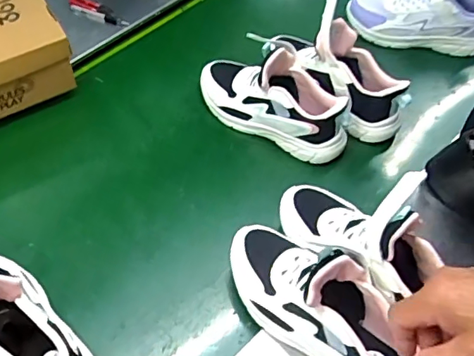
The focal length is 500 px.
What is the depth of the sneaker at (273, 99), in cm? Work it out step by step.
Edge pixels: (201, 72), (347, 140)
Actual span across the line of sight: about 26.0 cm
Span in the image = sqrt((347 - 201)^2 + (140 - 72)^2) = 161 px
Distance = focal length * actual span / span in the image = 500 * 26.0 / 161 = 80.7 cm
